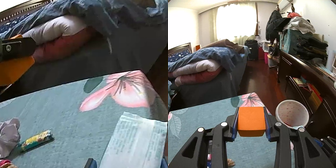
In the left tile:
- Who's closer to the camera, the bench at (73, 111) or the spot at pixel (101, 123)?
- The spot at pixel (101, 123) is nearer.
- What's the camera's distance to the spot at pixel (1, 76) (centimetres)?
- Somewhere near 15.4 cm.
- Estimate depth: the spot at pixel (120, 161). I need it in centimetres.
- That's 10.0 cm.
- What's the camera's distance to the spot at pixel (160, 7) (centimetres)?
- About 122.9 cm.
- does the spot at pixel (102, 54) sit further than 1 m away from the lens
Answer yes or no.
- No
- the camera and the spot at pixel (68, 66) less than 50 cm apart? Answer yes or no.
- No
